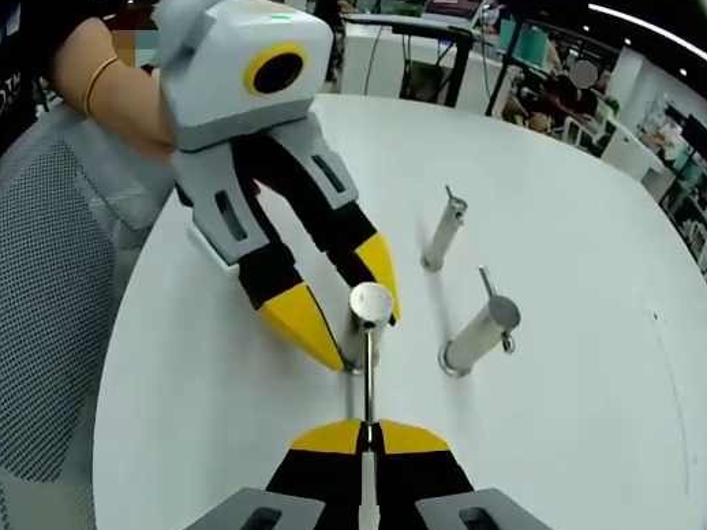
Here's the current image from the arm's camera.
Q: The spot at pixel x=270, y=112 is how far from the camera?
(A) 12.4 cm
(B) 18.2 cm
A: A
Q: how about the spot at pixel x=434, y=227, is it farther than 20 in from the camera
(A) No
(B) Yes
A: A
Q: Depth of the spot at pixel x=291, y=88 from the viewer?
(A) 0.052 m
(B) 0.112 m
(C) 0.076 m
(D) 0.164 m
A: B
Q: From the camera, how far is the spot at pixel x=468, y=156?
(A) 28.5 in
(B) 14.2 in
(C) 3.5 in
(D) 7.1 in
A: B
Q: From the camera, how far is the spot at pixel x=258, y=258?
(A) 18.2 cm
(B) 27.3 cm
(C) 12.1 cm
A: C
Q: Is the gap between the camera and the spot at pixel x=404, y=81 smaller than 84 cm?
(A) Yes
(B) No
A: B
